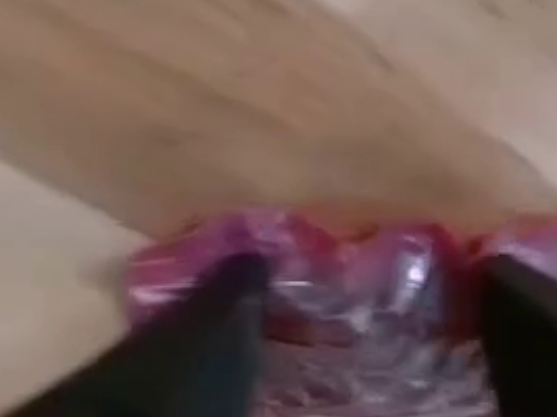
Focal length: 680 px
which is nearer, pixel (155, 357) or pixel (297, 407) The closer one is pixel (155, 357).
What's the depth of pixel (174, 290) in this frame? It's about 10.2 cm away.
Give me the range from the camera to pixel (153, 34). 8.2 cm from the camera.
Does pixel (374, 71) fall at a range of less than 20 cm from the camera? yes
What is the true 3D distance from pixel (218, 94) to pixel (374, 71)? That's roughly 2.1 cm.
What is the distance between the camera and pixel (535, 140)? 9.7 cm.
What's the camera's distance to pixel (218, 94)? The camera is 8.7 cm from pixel (218, 94).
